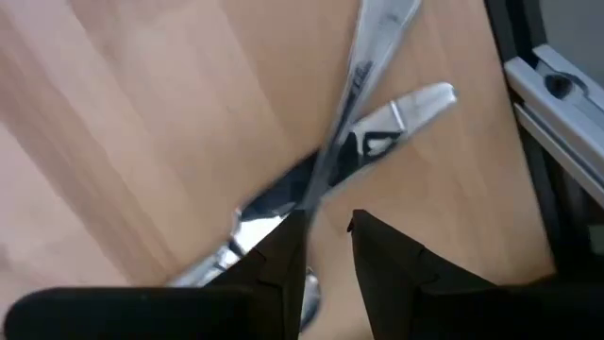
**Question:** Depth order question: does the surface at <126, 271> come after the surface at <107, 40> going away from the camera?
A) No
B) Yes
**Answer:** B)

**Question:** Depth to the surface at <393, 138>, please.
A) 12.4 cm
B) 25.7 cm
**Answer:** A)

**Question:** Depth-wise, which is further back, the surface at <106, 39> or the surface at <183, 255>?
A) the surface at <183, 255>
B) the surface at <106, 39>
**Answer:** A)

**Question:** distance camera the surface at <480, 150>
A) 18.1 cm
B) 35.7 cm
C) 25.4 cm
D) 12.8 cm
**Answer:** D)

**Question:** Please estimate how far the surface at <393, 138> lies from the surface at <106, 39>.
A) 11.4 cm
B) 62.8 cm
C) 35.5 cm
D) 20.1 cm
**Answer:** A)

